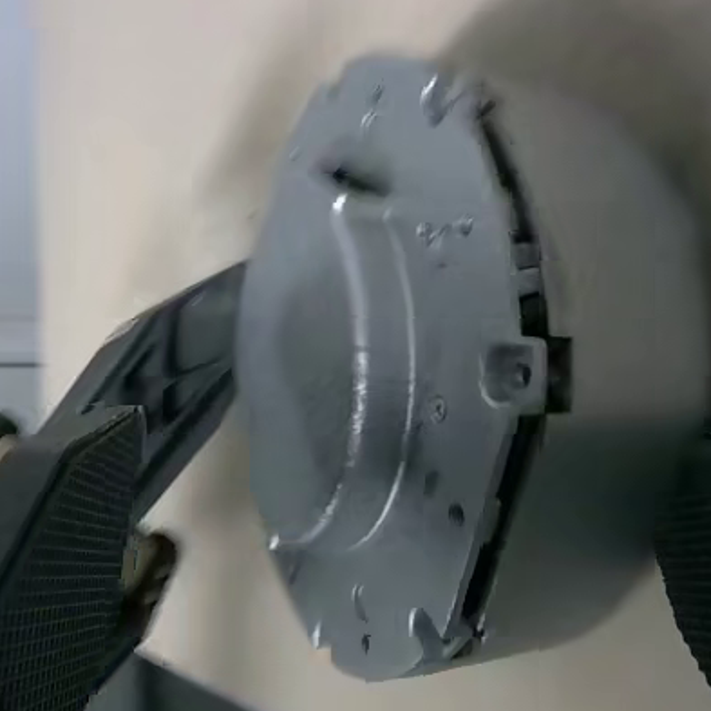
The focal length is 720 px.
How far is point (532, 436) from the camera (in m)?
0.072
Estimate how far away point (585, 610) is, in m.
0.088
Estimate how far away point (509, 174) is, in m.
0.074
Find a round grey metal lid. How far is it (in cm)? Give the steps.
Position in the image: (389, 366)
Opposite edges: (391, 58), (391, 677)
Apparent size = 677 - 58 = 619 px
Actual size ≈ 7.9 cm
Depth = focal length · actual size / apparent size = 720 · 7.9 / 619 = 9.2 cm
